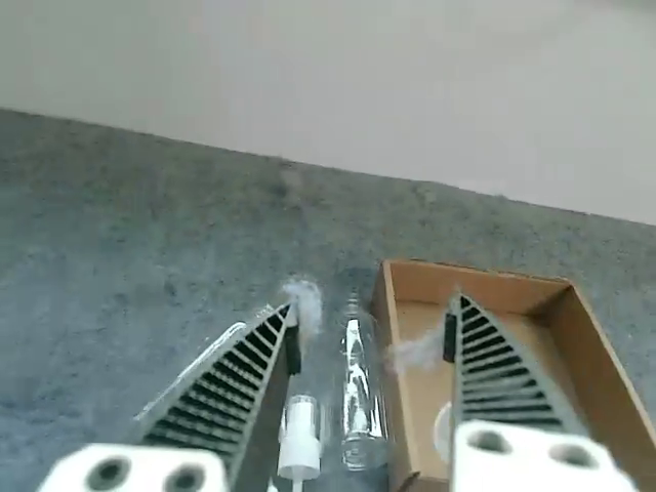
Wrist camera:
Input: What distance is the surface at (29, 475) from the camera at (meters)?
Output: I'd say 0.225 meters.
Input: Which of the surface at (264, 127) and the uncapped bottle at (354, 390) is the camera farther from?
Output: The surface at (264, 127) is the farther one.
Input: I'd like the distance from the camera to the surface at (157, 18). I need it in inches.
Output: Estimated at 15.5 inches.
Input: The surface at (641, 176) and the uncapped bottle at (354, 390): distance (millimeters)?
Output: Roughly 404 millimeters.
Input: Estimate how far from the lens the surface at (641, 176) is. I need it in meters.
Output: It's about 0.487 meters away.
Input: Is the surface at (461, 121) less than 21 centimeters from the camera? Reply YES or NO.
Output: NO.
